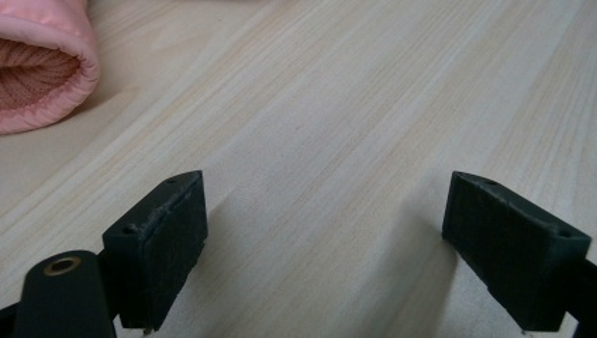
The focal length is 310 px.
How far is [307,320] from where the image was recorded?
92 millimetres

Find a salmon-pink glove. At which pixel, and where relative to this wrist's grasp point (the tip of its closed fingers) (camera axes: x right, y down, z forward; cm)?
(38, 59), offset (-9.6, -4.4, -1.3)

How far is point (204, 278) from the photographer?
97mm

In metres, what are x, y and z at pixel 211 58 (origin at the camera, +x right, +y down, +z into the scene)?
(-0.039, -0.050, 0.138)

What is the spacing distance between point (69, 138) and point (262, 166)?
0.077 m

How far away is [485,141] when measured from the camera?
0.119 meters

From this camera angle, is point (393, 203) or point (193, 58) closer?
point (393, 203)

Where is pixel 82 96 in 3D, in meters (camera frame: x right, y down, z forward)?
(-0.082, -0.028, 0.115)

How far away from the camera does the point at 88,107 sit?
0.125m

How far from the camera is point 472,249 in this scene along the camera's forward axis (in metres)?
0.079

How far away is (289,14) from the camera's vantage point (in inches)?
5.94

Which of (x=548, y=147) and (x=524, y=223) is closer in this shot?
(x=524, y=223)

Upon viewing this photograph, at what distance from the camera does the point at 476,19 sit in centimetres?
15.1

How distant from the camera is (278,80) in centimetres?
13.2

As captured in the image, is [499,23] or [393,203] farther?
[499,23]

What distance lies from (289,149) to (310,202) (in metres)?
0.022

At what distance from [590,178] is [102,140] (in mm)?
185

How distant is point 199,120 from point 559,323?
12.3cm
